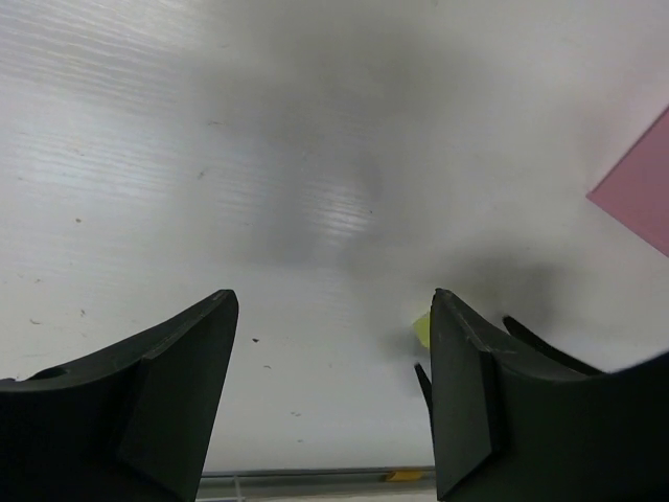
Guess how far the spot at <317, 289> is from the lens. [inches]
9.9 inches
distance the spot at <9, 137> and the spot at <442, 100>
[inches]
7.5 inches
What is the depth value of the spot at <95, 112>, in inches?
6.7 inches
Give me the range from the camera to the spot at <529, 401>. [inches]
2.4 inches
